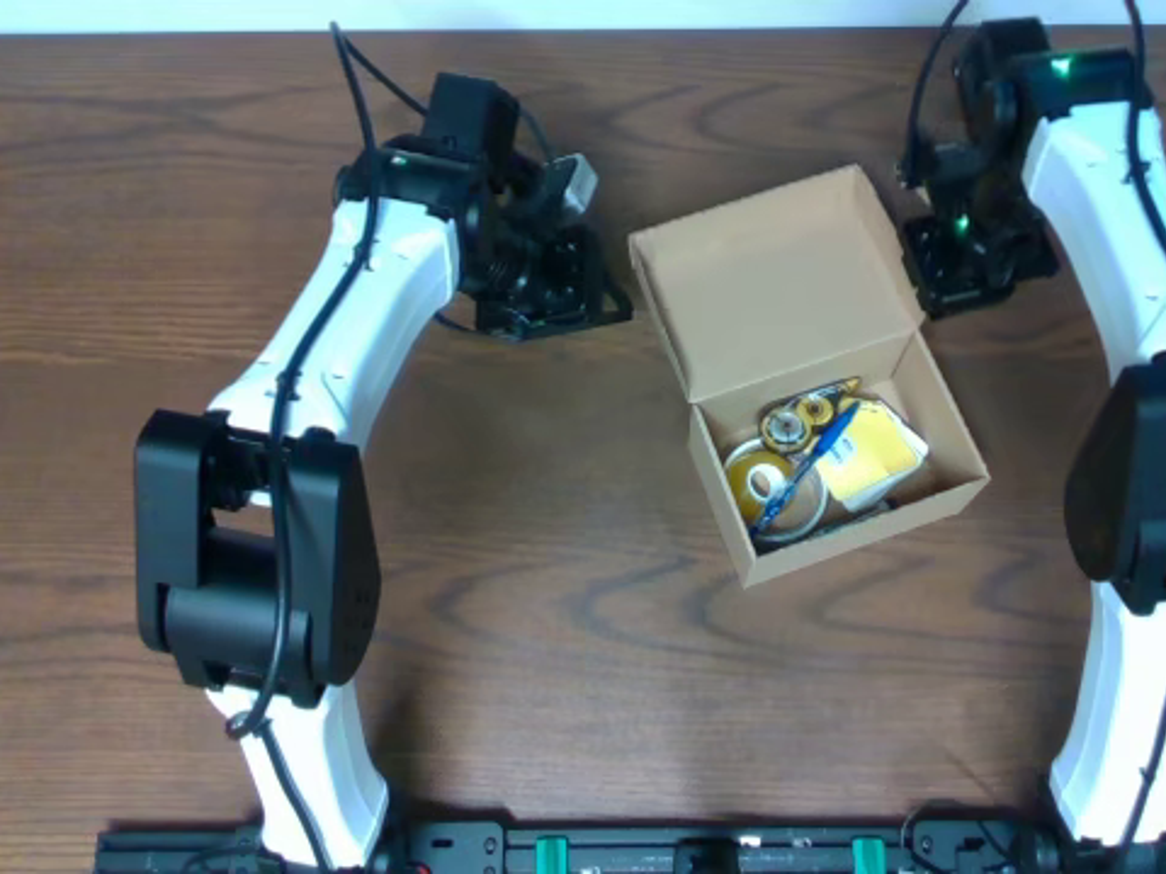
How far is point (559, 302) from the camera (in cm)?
76.7
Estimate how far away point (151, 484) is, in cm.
47.3
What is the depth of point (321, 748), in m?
0.578
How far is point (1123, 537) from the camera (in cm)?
53.2
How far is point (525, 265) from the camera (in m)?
0.742
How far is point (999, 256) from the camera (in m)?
0.757
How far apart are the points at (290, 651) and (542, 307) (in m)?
0.344
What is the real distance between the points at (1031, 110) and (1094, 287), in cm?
11.0
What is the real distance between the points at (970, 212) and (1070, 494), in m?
0.239
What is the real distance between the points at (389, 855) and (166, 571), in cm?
29.5
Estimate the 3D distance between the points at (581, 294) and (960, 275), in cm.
26.8
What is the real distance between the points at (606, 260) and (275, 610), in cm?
39.8
